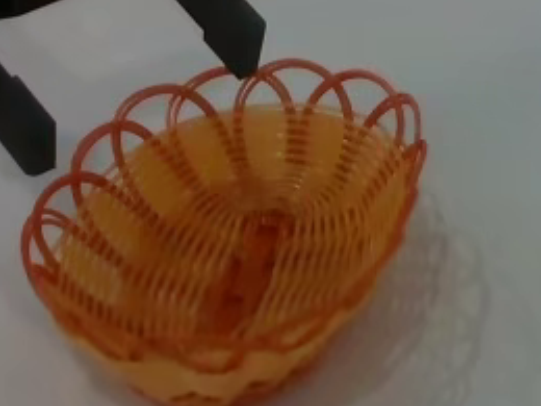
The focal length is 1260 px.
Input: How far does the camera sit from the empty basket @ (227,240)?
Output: About 45.3cm.
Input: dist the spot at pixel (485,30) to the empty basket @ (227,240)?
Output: About 22.6cm.
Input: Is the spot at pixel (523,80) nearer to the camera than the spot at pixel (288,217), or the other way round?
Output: The spot at pixel (288,217).
